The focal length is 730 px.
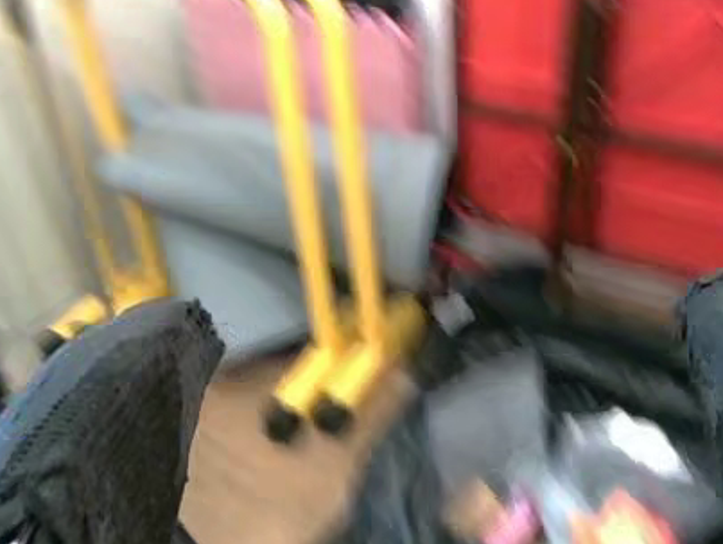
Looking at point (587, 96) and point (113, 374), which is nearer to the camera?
point (113, 374)

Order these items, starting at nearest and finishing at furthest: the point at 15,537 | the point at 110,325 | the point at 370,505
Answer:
the point at 15,537 < the point at 110,325 < the point at 370,505

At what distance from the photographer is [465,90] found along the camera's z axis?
1133 millimetres

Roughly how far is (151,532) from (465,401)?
0.776 meters

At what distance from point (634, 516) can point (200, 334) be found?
819 millimetres

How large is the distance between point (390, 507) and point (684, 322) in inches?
28.20

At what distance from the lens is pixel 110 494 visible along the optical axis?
0.234 feet

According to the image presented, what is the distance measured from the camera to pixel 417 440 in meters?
0.813

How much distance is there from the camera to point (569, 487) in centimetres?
84.7

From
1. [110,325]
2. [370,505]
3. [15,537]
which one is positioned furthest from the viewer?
[370,505]

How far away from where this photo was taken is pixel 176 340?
88 millimetres

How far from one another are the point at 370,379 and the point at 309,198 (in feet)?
1.083

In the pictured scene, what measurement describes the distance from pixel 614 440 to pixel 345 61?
0.567 m

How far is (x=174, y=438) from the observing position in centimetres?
8.8

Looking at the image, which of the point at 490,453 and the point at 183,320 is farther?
the point at 490,453

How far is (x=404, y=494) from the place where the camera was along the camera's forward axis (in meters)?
0.773

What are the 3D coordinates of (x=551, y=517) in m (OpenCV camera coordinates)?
(0.216, 0.279, 0.841)

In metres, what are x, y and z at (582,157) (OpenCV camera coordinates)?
(0.317, -0.165, 1.033)

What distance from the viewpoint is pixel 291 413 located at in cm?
114.6

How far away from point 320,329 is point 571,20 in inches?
24.08

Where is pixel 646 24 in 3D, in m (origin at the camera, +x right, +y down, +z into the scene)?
(0.365, -0.317, 0.909)

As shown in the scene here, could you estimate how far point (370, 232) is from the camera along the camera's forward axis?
110.7 centimetres

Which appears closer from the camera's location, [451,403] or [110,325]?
[110,325]
